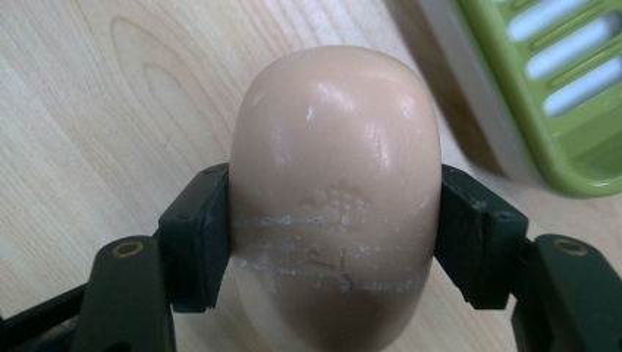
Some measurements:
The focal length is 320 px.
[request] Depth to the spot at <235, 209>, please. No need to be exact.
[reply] Approximately 3 in.
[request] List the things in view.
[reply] A peach-colored bar, two black gripper fingers, a green and white slotted container and a wood-grain surface.
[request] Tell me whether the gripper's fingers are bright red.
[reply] No, they are black.
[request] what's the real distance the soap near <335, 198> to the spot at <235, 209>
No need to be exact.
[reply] Approximately 1 in.
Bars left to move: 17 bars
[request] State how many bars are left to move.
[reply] There are 17 bars left to move.
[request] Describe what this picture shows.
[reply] A black two-fingered gripper holds a smooth, worn, peach-colored bar that looks like soap above a light wood-grain surface, with a green and white slotted container at the upper right.
